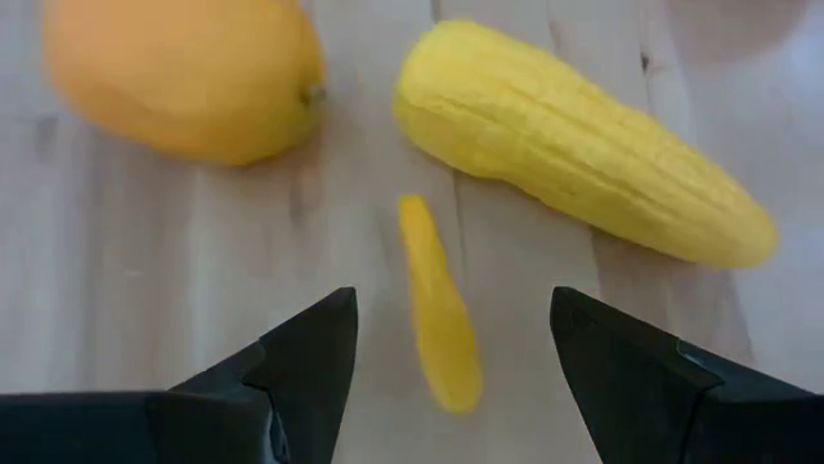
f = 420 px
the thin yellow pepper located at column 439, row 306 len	7 cm
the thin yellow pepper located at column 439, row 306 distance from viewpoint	12 cm
